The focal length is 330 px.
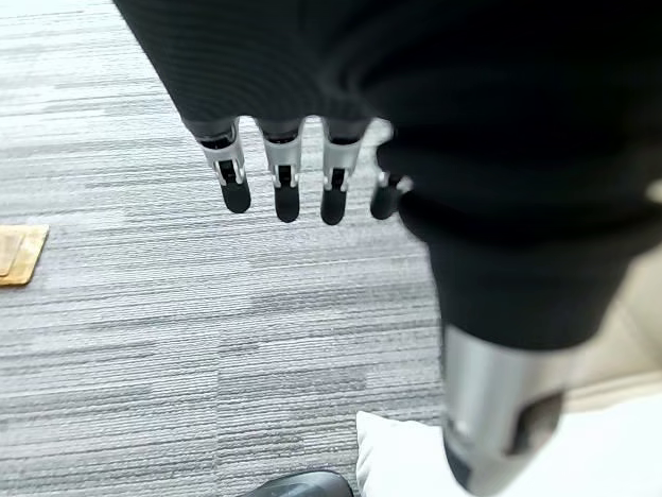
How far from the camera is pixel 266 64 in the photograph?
65mm

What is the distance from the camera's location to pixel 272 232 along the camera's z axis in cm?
53.4

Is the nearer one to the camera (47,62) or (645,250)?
(645,250)

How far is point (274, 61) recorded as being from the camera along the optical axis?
63 mm

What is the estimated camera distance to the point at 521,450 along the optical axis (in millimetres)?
86

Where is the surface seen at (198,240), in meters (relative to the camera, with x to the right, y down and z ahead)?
(-0.206, -0.011, 0.525)

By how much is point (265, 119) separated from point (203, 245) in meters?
0.47

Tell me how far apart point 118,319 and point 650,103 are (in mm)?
539

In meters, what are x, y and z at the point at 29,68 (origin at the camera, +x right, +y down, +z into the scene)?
(-0.660, -0.392, 0.759)

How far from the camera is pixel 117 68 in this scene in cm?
75.4

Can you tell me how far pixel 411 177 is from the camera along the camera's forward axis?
6.2 centimetres

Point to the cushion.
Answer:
(401, 464)

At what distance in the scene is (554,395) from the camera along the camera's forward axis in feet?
0.25

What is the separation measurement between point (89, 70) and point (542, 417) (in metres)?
0.98

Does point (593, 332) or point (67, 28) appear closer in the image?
point (593, 332)

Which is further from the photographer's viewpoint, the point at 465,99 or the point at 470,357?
the point at 470,357

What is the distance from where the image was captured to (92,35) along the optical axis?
0.81 metres

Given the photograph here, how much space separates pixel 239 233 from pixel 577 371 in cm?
46.0
